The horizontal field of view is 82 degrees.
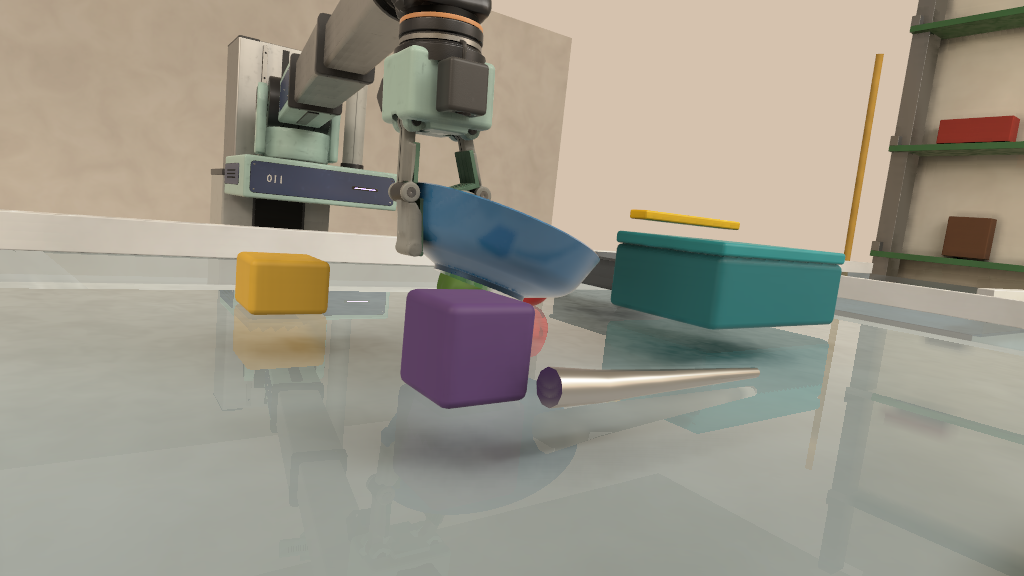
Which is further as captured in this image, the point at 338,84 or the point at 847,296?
the point at 847,296

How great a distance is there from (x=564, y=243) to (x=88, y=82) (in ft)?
18.943

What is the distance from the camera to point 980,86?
2.928 m

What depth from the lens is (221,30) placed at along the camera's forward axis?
5231 millimetres

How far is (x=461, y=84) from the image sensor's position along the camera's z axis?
0.410 m

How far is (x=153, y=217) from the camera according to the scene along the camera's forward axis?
16.938 feet

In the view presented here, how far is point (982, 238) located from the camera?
2.857 m

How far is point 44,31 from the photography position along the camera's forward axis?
14.947 feet

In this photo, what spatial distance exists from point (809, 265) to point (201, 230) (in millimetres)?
842

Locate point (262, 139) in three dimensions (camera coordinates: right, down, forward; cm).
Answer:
(-55.8, -33.2, 131.5)

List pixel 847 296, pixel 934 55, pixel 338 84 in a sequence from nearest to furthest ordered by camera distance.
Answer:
pixel 338 84, pixel 847 296, pixel 934 55

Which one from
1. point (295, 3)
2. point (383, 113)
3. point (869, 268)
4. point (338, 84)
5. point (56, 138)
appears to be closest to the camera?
point (383, 113)

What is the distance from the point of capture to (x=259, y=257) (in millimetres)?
524

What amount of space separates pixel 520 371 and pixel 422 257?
77.1 centimetres

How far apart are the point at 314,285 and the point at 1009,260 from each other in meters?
3.445

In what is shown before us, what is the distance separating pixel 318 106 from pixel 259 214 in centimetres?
50.5

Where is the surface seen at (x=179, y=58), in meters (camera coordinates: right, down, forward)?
(-2.875, -1.984, 5.085)

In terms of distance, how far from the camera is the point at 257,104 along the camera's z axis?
130.4 cm

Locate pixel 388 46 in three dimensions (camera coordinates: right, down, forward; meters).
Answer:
(-0.139, -0.272, 0.663)

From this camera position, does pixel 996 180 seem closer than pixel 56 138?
Yes

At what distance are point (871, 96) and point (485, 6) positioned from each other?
323.2 cm

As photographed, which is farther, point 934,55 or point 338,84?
point 934,55

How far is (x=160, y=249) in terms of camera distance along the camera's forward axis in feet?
2.788
